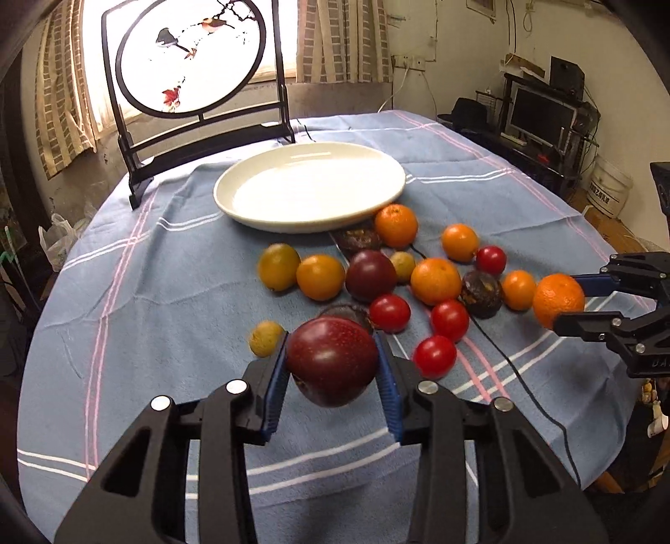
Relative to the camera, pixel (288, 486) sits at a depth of 110 millimeters.
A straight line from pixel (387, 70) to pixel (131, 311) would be 1217 millimeters long.
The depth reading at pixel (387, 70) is 843 millimeters.
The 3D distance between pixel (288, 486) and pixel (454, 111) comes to 1509 millimeters.
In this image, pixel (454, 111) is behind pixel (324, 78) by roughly 211 millimeters.
